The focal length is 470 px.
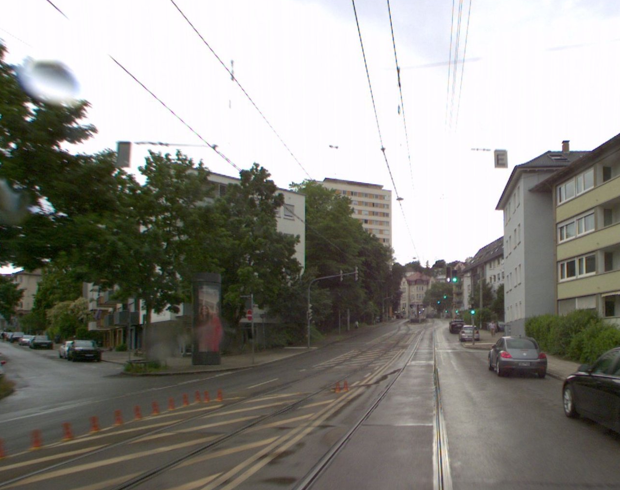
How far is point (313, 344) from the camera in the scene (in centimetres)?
4236

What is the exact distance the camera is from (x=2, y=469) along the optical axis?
630 cm

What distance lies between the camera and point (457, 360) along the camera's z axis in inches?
900

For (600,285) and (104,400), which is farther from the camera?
(600,285)

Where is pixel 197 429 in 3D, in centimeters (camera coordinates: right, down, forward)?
(-186, 309, 823)

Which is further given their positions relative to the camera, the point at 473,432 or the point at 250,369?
the point at 250,369

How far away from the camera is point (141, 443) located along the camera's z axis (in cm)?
744

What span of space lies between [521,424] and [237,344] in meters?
32.1

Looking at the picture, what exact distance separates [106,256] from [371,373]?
1345 cm

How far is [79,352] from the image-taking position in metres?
39.2

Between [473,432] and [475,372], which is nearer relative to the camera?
[473,432]

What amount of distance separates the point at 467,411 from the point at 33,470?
22.1 feet

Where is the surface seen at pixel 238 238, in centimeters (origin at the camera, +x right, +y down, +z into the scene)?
(-467, -25, 3606)

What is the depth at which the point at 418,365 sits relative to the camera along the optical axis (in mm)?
20720

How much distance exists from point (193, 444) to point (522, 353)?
40.6 feet

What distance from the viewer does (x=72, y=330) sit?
261 ft

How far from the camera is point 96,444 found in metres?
7.52

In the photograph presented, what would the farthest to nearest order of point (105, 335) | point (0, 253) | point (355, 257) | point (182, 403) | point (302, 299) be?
point (105, 335) → point (355, 257) → point (302, 299) → point (0, 253) → point (182, 403)

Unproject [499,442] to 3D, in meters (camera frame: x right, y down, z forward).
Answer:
(2.59, 2.67, 5.85)

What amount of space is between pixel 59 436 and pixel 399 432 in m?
5.79

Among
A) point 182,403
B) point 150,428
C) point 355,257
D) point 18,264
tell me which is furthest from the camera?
point 355,257

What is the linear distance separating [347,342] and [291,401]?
3363 centimetres

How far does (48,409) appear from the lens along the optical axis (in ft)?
42.3
